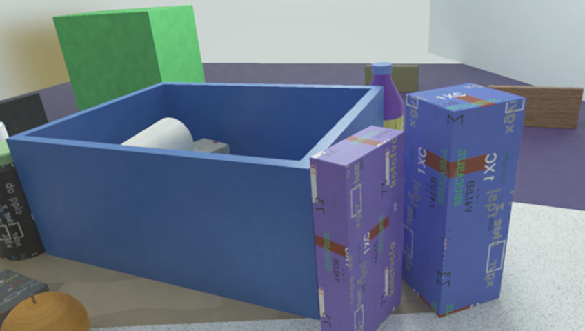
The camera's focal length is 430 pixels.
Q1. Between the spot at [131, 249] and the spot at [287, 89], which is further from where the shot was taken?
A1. The spot at [287, 89] lies farther out.

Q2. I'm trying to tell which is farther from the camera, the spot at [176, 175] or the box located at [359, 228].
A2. The spot at [176, 175].

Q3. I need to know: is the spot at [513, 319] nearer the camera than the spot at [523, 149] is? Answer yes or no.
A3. Yes

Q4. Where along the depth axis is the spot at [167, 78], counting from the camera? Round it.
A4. Approximately 2.76 metres.

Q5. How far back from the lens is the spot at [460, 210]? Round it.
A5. Estimated at 0.39 metres.

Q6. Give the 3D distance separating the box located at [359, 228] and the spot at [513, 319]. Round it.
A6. That's roughly 0.20 metres.

